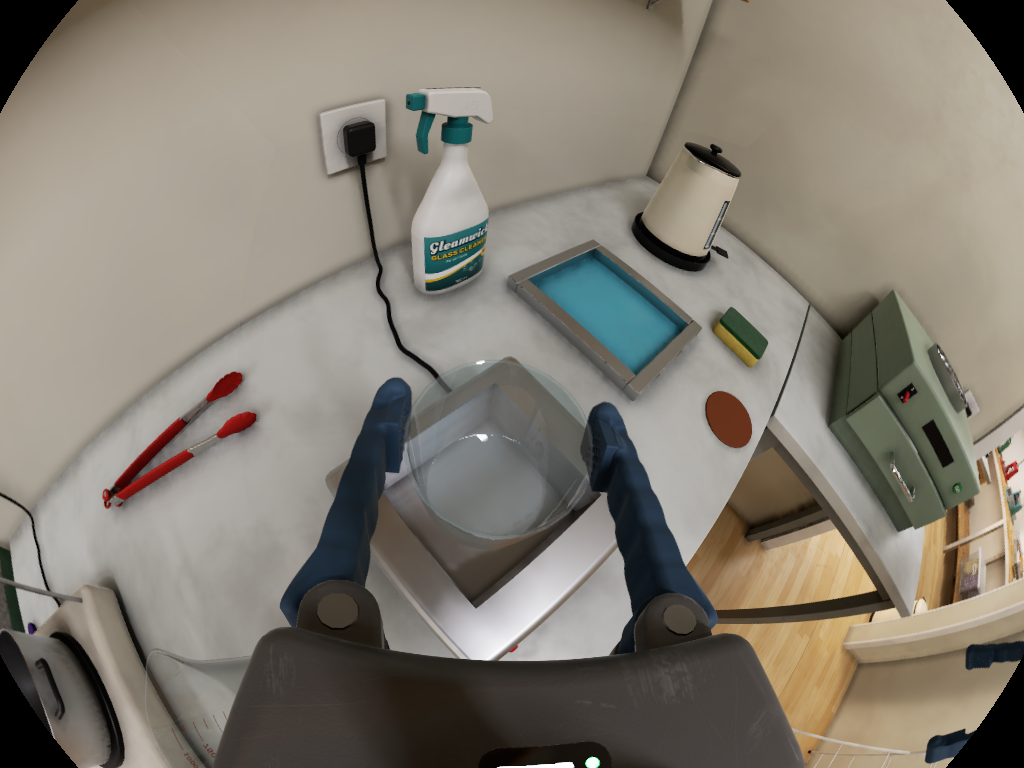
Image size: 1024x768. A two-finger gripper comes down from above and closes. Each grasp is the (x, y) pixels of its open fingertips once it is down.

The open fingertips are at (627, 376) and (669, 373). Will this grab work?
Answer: No

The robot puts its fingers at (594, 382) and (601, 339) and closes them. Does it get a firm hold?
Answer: Yes

